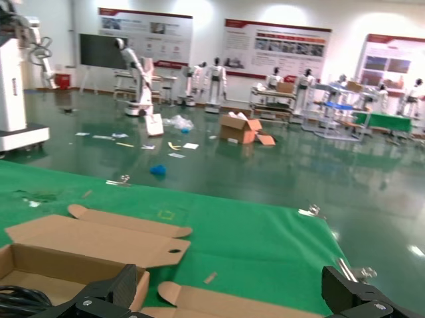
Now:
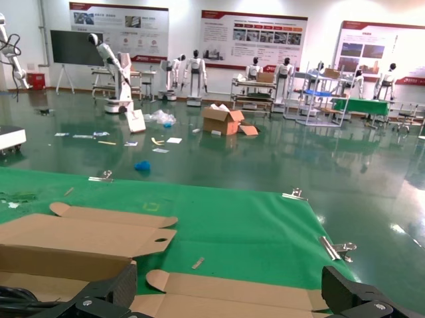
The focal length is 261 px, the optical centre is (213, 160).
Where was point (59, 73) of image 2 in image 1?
[84, 75]
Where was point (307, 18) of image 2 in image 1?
[330, 30]
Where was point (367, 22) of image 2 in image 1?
[394, 36]
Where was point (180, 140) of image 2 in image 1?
[196, 146]
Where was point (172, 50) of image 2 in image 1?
[194, 57]
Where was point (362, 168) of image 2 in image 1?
[381, 185]
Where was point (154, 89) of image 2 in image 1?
[174, 94]
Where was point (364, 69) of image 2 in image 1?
[389, 84]
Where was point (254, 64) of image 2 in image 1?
[275, 74]
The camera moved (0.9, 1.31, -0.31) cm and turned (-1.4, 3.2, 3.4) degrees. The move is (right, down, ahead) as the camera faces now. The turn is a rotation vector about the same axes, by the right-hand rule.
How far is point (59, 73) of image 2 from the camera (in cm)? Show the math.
Same point in image 1: (84, 75)
Lens distortion: small
Corrected for the turn = (84, 75) rotated by (1.4, -3.2, -3.4) degrees = (59, 74)
Parallax in y = 74 - 73 = 1 px, too small to triangulate
Depth by eye ≈ 654.1 cm
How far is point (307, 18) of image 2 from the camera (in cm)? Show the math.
Same point in image 1: (330, 30)
Lens distortion: small
Corrected for the turn = (330, 30) rotated by (1.4, -3.2, -3.4) degrees = (306, 19)
Parallax in x = 306 - 307 = -1 px, too small to triangulate
Depth by eye ≈ 576.8 cm
